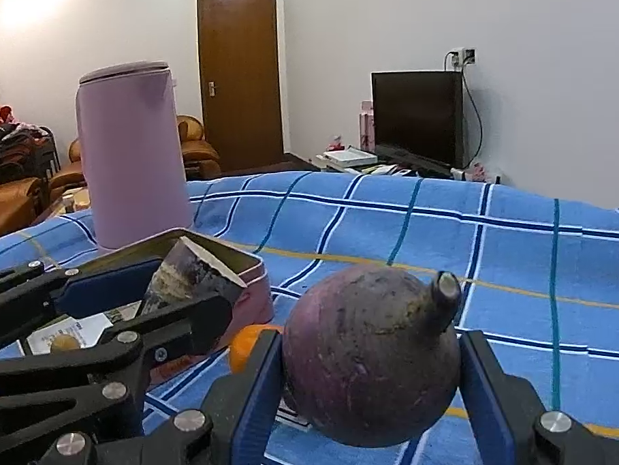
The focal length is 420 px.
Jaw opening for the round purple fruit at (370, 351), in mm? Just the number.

45

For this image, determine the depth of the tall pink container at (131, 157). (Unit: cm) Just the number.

41.8

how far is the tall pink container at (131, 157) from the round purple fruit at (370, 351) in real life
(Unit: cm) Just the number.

43.9

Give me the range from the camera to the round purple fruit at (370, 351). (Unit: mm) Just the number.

92

